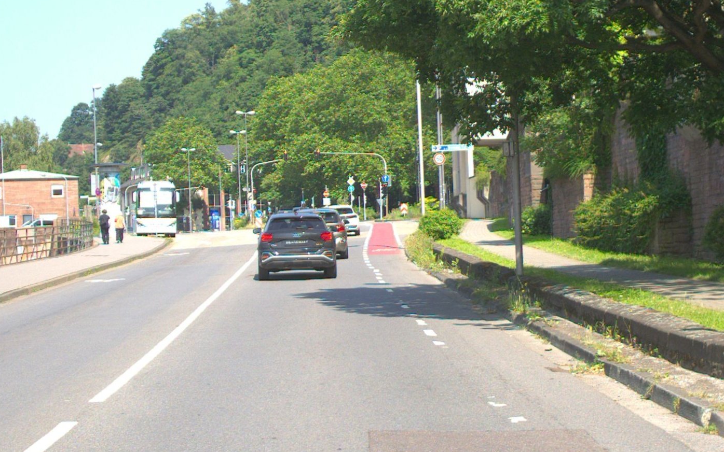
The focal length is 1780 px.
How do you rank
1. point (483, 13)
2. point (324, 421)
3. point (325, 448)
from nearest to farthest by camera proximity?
1. point (325, 448)
2. point (324, 421)
3. point (483, 13)

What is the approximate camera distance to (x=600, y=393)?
15087 mm

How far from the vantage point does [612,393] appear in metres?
15.1

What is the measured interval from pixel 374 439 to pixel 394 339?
937 centimetres

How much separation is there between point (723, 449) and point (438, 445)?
6.07ft

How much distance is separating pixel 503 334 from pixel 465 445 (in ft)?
35.1

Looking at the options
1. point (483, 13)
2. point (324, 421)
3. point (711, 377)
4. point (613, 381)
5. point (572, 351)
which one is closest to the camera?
point (324, 421)

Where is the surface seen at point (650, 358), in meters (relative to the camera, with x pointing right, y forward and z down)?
(2.80, 17.31, 1.28)

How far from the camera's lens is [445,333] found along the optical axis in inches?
886

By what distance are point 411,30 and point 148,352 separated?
30.8 feet

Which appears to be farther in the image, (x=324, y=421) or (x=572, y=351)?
(x=572, y=351)

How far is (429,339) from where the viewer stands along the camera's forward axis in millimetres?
21355

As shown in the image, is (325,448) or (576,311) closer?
(325,448)

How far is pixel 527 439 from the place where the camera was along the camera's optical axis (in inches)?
465

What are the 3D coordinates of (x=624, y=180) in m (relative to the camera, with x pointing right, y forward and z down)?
(7.15, 48.59, -1.25)

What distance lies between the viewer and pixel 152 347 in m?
20.8

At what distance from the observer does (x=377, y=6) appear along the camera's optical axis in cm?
2767

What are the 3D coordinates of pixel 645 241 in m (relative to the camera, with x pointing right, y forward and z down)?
(6.38, 40.15, 0.36)

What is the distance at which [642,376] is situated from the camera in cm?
1566

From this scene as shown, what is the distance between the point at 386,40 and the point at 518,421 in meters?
15.8

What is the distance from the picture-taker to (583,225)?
2053 inches

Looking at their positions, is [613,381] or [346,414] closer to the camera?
[346,414]

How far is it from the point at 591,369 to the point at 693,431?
4265mm
